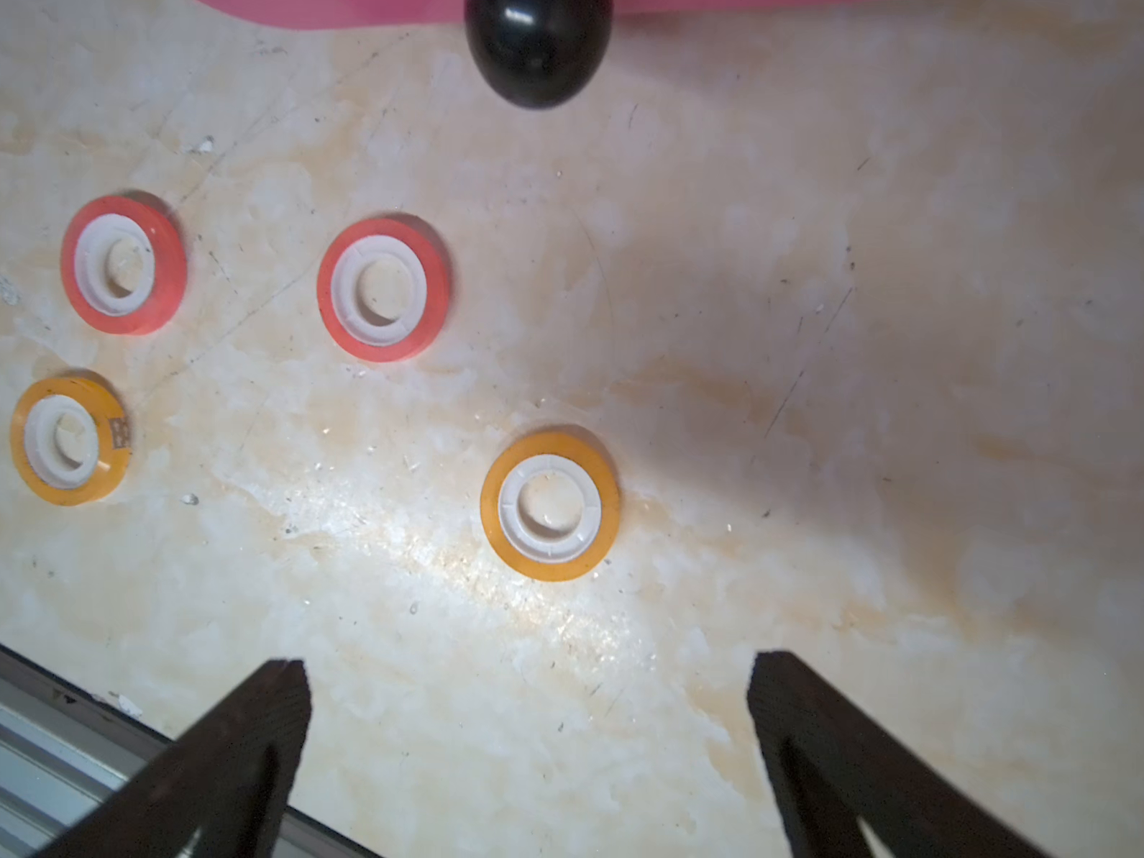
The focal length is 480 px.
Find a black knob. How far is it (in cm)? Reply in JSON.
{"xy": [540, 38], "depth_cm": 9.4}
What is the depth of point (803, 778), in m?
0.08
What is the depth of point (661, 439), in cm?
18.7
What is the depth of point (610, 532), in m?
0.19
